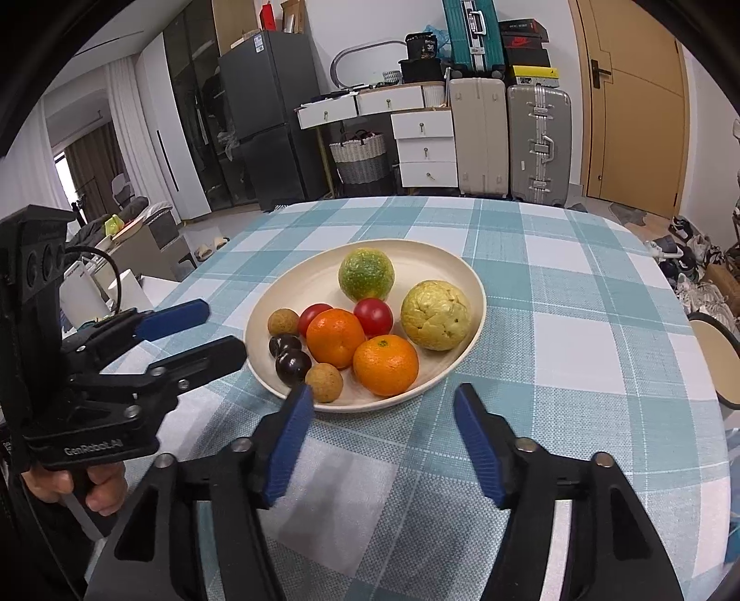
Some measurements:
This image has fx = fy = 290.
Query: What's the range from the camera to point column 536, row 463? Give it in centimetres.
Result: 6.5 centimeters
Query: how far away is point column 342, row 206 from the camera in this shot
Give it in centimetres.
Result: 47.3 centimeters
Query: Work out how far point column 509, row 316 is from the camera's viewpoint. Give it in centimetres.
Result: 21.9 centimeters
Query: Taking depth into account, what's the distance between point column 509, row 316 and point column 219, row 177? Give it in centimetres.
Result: 281.6 centimeters
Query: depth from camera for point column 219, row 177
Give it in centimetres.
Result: 208.4 centimeters
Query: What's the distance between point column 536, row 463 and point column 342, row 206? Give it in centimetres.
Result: 48.9 centimeters
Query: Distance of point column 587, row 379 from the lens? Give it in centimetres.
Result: 16.0 centimeters
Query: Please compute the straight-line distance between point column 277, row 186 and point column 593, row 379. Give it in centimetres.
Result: 221.7 centimeters
